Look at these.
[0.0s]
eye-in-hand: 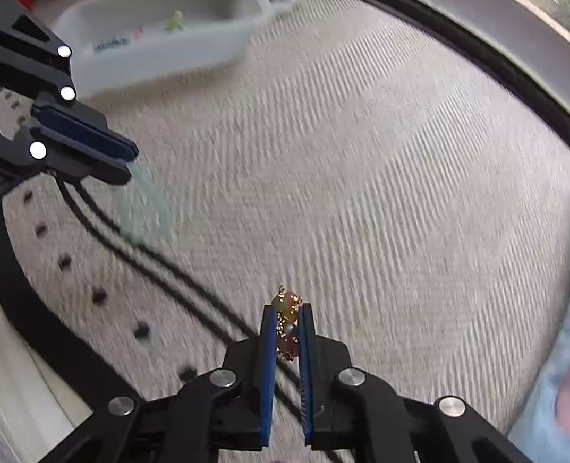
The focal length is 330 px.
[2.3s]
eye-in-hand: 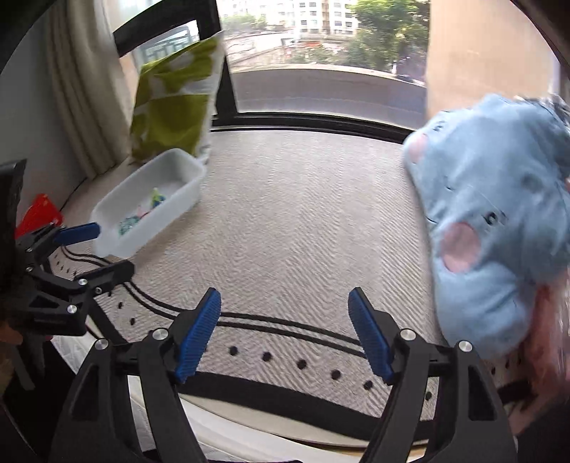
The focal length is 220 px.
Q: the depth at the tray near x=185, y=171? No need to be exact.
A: 469 millimetres from the camera.
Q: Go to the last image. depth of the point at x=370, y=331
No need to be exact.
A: 85 millimetres from the camera.
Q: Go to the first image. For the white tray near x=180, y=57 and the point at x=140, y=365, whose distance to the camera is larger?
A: the white tray near x=180, y=57
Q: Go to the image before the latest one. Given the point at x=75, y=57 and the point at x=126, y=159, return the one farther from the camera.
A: It's the point at x=75, y=57.
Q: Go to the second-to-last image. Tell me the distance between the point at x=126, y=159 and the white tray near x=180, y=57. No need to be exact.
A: It comes to 229 millimetres.
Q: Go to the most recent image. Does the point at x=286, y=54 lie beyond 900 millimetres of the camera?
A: no
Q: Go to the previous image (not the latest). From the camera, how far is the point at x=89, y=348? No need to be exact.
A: The point at x=89, y=348 sits about 205 millimetres away.
